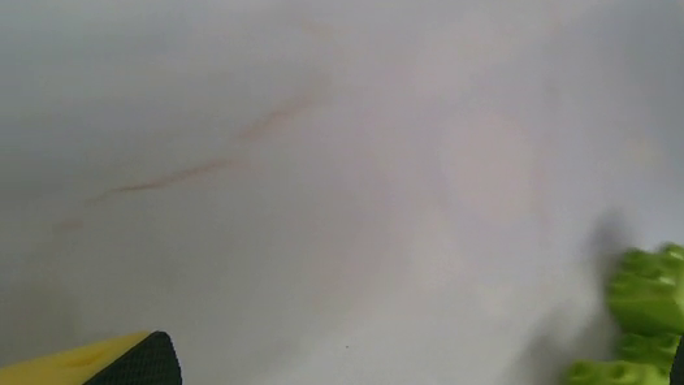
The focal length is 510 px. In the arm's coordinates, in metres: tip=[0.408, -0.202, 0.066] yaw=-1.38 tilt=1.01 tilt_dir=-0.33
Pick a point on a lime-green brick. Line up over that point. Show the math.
Lime-green brick: pixel (659, 292)
Going straight down, the gripper lands at: (305, 362)
Gap right in the image ~ 0.135 m
Gap up in the image ~ 0.026 m
Image right, in the arm's axes = (cos(yaw), sin(yaw)) = (cos(-1.38), sin(-1.38)) = (0.190, -0.982)
Image up, in the arm's axes = (-sin(yaw), cos(yaw)) = (0.982, 0.190)
Move = gap right * image right + gap up * image up = 0.135 * (0.190, -0.982) + 0.026 * (0.982, 0.190) = (0.051, -0.128) m
Goal = tip + move = (0.408, -0.202) + (0.051, -0.128) = (0.459, -0.330) m
Length of the move = sqrt(0.051**2 + (-0.128)**2) = 0.138 m
Lined up already (within 0.02 m)? 0.138 >= 0.02, so no
